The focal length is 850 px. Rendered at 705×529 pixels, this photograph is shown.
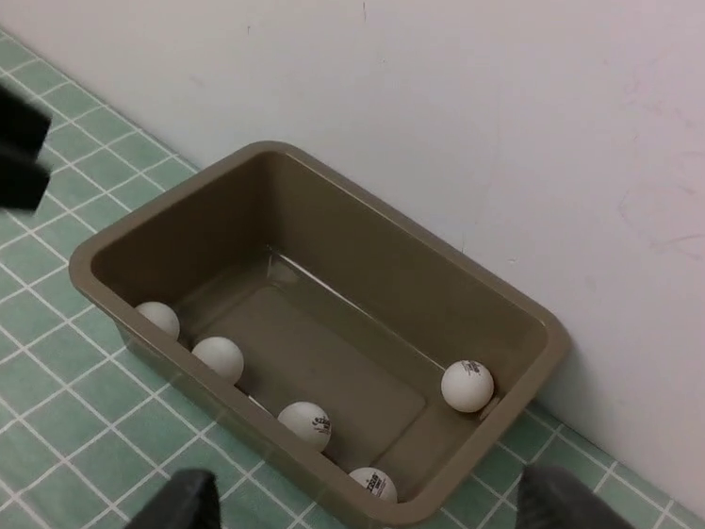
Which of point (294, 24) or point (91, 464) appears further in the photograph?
point (294, 24)

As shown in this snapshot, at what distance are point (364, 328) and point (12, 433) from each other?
0.928 feet

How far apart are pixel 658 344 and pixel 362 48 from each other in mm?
295

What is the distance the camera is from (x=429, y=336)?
2.273ft

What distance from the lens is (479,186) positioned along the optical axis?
62.2 centimetres

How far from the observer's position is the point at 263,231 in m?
0.75

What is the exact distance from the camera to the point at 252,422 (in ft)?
1.71

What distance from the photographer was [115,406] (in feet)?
2.04

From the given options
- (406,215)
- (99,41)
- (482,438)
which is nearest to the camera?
(482,438)

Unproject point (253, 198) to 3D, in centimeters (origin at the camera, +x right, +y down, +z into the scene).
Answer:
(-8.4, -5.5, 72.1)

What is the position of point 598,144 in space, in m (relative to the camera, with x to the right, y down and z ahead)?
(0.154, -0.075, 0.542)

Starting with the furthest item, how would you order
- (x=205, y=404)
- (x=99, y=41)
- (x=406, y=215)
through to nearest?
(x=99, y=41) > (x=406, y=215) > (x=205, y=404)

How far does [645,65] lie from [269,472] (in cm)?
36.1

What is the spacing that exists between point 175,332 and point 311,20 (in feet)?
0.84

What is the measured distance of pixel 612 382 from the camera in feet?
2.07

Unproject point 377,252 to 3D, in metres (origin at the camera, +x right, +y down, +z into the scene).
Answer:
(0.020, -0.010, 0.688)

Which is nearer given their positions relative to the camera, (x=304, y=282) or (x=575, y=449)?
(x=575, y=449)

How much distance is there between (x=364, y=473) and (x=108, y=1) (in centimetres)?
50.6

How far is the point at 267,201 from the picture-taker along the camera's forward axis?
73.0 centimetres

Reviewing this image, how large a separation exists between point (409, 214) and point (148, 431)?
261 millimetres

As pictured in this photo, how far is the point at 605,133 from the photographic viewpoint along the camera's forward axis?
535mm

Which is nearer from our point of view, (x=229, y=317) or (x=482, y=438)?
(x=482, y=438)

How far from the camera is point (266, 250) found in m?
0.75
